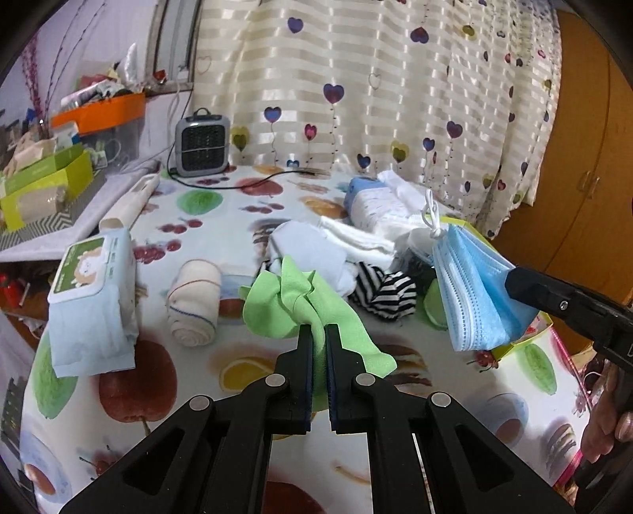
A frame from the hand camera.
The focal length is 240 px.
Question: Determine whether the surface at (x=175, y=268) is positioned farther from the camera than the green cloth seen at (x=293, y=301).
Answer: Yep.

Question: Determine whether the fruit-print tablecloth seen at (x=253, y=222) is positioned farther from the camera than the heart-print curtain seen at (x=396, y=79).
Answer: Nope.

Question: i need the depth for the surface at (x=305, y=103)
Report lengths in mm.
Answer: About 559 millimetres.

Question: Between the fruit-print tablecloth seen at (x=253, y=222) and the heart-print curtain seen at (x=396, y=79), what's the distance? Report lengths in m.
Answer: About 0.616 metres.

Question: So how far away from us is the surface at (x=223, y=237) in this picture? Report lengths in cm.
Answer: About 31.0 centimetres.

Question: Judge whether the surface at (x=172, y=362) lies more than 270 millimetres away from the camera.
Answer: Nope.

